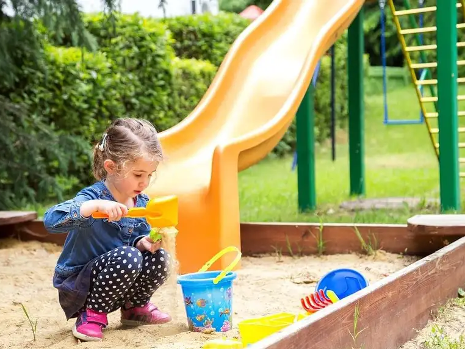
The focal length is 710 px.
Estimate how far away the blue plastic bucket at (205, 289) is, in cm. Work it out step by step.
Edge pixels: (226, 247), (226, 331)
Real span ≈ 28.1 cm
Apparent span = 331 − 247 = 84 px
Distance from the camera = focal length × real span / apparent span = 710 × 28.1 / 84 = 237.5 cm
